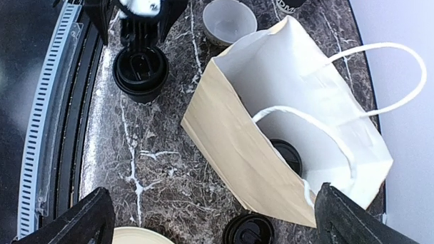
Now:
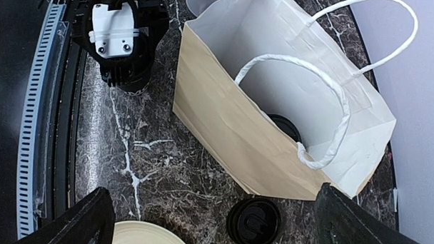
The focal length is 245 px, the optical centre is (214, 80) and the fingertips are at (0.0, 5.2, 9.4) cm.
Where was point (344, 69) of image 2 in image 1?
[352, 110]
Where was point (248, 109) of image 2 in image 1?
[262, 144]
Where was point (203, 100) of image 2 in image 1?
[217, 126]
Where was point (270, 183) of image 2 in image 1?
[270, 206]
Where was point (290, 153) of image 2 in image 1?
[294, 186]
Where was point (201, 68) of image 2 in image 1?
[221, 100]
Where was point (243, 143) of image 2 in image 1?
[250, 169]
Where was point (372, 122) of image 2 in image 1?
[371, 159]
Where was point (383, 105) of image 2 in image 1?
[383, 146]
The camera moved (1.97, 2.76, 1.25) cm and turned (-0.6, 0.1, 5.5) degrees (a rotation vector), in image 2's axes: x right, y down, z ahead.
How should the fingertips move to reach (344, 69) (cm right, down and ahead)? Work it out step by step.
In image 1: (352, 110)
Lens distortion: too large to triangulate
Depth by eye ≈ 23.6 cm
Right of the camera ≈ 13.9 cm
Down from the camera ≈ -1.1 cm
From the fingertips = (right, down, depth) - fingertips = (13.9, -1.1, 23.6) - (0.0, 5.2, 9.4) = (13.9, -6.3, 14.2) cm
Between the fingers? no
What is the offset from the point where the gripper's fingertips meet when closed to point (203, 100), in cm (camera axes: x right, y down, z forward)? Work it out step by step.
In image 1: (217, 126)
Lens distortion: small
With the camera's turn undone = (217, 126) rotated by (0.6, -0.1, -5.5) degrees = (221, 123)
Shift in y = 123 - 100 = 23 px
Pixels from centre = 123 - 80 = 43 px
Depth = (focal length · move down - pixels from centre · move ahead) / shift = (245 · 2.76 - 43 · 1.25) / 23 = (676.2 - 53.75) / 23 = 622.45 / 23 = 27.1 cm
Right of the camera = (x - centre x) · depth / focal length = (203 - 214) · 27.1 / 245 = -1.2 cm
Down from the camera = (y - centre y) · depth / focal length = (100 - 80) · 27.1 / 245 = 2.2 cm
From the fingertips = (right, down, depth) - fingertips = (-1.2, 2.2, 27.1) - (0.0, 5.2, 9.4) = (-1.2, -3.0, 17.7) cm
Between the fingers? no
